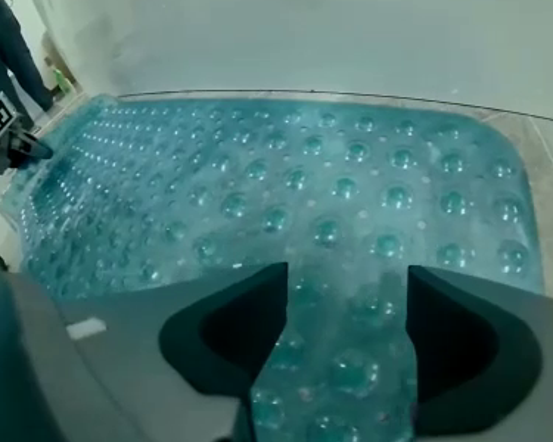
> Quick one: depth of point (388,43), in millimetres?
Estimated at 154 millimetres.
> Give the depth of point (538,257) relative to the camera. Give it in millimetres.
Roughly 92 millimetres.
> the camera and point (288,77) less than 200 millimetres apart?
no
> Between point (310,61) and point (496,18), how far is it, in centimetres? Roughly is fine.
About 21 centimetres.
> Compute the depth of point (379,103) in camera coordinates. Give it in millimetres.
I'd estimate 213 millimetres.
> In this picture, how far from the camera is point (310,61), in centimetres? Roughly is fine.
The camera is 22 centimetres from point (310,61).
